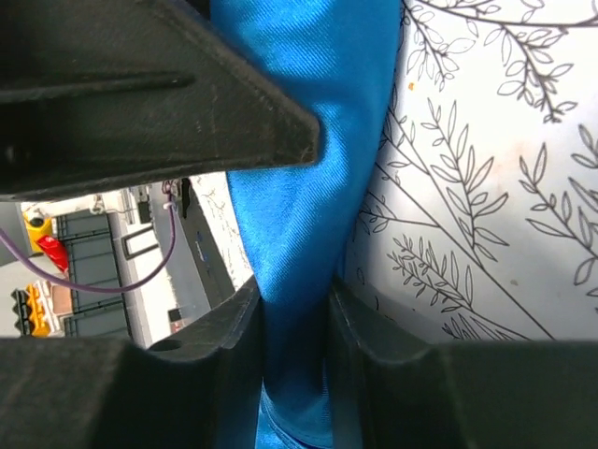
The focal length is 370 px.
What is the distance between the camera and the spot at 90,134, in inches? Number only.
3.5
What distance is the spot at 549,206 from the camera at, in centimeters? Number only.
7.0
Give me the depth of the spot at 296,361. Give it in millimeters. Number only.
126
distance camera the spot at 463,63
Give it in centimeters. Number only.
8.0
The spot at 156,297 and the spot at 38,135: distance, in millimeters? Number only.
2115
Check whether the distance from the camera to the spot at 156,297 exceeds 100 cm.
yes
